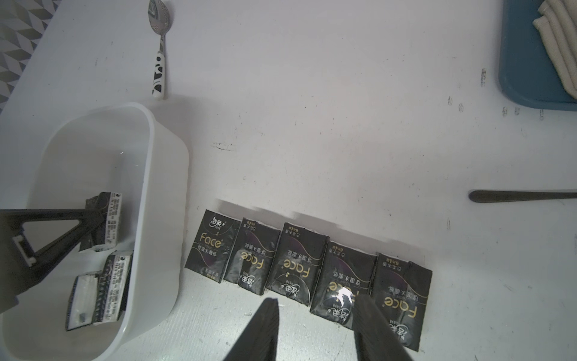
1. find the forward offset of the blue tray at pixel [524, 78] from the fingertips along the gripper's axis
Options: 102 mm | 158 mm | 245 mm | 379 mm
158 mm
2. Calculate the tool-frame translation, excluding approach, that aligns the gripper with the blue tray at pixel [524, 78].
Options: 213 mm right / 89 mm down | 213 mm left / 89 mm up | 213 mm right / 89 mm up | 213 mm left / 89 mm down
213 mm right / 89 mm up
